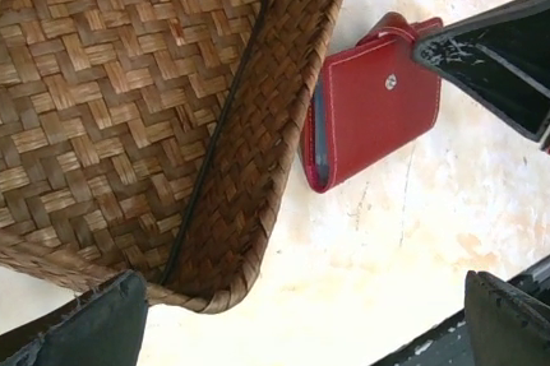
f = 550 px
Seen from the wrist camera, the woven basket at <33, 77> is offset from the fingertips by 11.3 centimetres to the left.
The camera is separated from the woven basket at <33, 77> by 22.9 centimetres.
